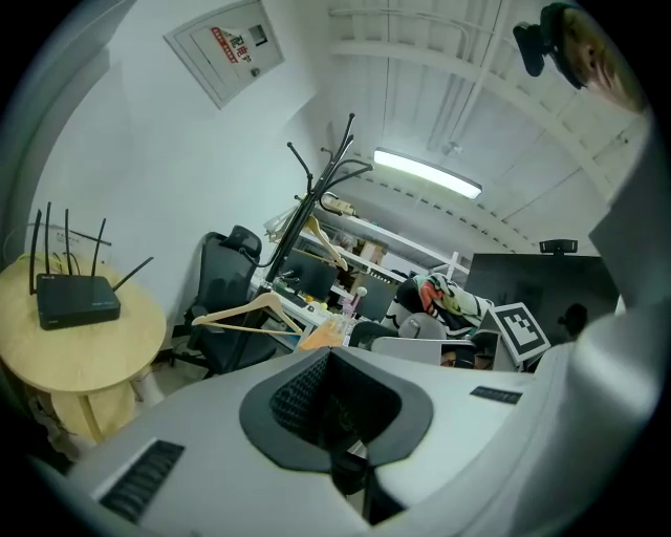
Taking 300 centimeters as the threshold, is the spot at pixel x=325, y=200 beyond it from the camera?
No
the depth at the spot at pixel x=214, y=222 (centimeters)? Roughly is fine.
85
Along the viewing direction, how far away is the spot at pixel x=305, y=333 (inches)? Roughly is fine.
46
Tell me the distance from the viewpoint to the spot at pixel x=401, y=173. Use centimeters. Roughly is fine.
209
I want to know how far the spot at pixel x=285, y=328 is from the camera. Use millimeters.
1939
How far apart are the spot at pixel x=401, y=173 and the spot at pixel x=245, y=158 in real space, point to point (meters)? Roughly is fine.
2.14
